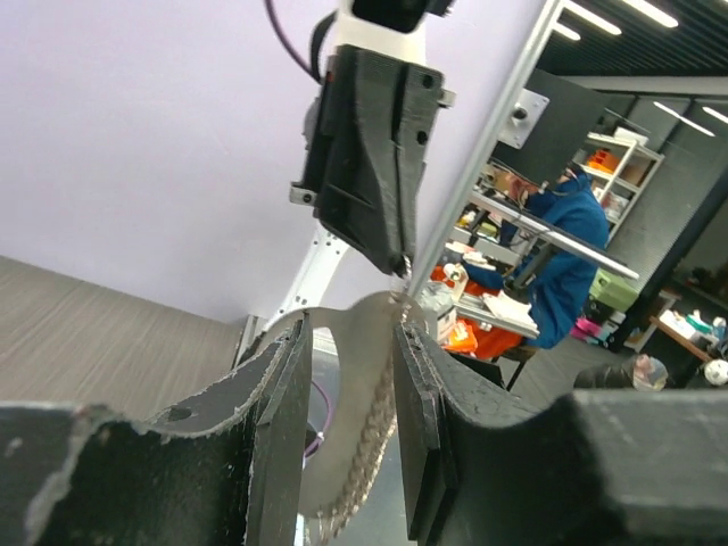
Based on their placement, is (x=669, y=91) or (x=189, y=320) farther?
(x=669, y=91)

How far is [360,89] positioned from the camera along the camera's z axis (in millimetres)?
231

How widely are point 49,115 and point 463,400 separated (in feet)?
2.902

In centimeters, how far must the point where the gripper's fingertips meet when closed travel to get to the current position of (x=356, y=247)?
9.7

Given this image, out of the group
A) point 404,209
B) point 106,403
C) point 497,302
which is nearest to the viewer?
point 404,209

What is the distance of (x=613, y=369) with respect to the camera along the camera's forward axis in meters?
3.021

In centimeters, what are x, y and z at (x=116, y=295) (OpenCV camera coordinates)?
(-44.8, 3.6, 80.0)

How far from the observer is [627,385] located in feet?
9.400

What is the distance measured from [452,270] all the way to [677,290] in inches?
149.38

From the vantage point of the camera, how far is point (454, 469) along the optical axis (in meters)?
0.064

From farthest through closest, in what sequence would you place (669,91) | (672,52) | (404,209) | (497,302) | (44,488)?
1. (669,91)
2. (672,52)
3. (497,302)
4. (404,209)
5. (44,488)

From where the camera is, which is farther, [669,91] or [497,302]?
[669,91]

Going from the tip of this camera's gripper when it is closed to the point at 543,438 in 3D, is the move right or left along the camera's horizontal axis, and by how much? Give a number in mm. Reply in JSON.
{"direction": "right", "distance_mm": 20}

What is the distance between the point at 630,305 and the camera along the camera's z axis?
4355 mm

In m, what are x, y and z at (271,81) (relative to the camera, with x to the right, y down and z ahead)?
(-0.157, -0.324, 0.743)

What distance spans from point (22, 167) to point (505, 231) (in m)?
0.937

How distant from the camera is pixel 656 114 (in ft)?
15.014

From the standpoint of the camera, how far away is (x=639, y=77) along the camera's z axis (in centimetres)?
463.9

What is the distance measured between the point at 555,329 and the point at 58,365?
1.428 m

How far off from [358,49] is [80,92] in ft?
2.252

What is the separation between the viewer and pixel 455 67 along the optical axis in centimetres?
75.5

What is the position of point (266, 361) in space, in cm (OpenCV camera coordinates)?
(-2.3, 2.0, 10.5)

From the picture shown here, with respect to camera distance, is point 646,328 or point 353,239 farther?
point 646,328

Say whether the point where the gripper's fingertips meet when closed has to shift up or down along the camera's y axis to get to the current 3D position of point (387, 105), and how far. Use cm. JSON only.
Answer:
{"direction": "up", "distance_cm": 10.8}

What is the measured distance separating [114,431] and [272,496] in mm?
55

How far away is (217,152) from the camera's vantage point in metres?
0.781

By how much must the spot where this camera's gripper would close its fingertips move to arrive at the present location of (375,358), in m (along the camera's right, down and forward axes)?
(0.008, 0.019, 0.053)
